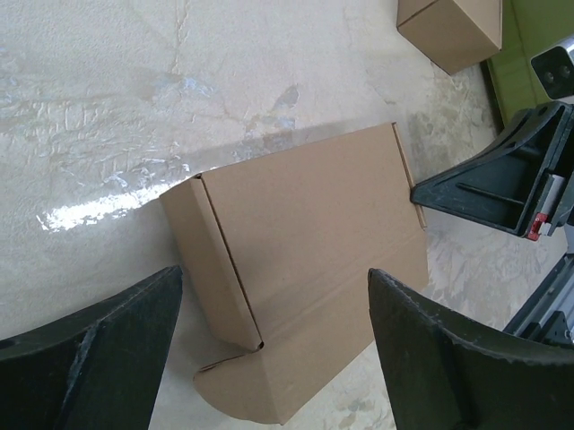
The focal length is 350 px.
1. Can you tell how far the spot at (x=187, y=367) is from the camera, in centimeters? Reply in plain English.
The distance between the lens and the spot at (x=187, y=367) is 21.1 cm.
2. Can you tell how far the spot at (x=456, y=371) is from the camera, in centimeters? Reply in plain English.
The distance between the lens and the spot at (x=456, y=371) is 7.0 cm.
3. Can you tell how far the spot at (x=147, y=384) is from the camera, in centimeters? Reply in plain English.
The distance between the lens and the spot at (x=147, y=384) is 11.2 cm.
